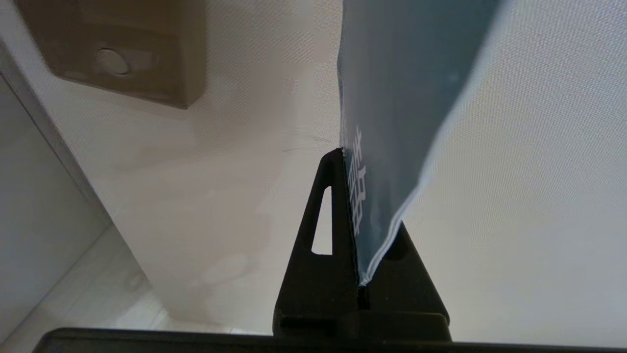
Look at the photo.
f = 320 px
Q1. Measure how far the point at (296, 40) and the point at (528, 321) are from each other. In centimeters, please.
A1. 47.5 centimetres

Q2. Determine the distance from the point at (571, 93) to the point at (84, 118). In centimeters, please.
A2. 29.1 centimetres

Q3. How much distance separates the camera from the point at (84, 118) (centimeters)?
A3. 21.7 centimetres

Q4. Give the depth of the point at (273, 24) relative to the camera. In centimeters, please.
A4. 14.6 centimetres

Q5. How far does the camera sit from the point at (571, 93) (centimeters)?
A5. 14.6 centimetres

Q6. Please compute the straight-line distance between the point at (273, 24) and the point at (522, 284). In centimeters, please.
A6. 34.2 centimetres

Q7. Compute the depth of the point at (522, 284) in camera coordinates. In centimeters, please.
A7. 32.0 centimetres

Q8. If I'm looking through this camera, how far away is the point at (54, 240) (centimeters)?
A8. 73.0 centimetres

